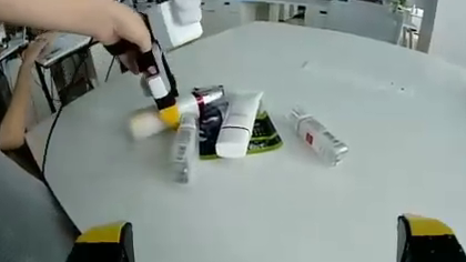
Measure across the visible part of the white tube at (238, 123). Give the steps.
Real size ≈ 4.1 cm
Edges: (224, 120), (252, 127)
Size in the image = √((252 − 224)² + (127 − 120)²) = 29 px
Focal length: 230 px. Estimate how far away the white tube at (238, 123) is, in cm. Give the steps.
Depth = focal length × real size / size in the image = 230 × 4.1 / 29 = 32.5 cm
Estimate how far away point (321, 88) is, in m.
0.494
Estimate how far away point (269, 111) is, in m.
0.409
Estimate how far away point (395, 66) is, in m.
0.669
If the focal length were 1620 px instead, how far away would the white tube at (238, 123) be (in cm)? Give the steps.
Depth = focal length × real size / size in the image = 1620 × 4.1 / 29 = 229.0 cm
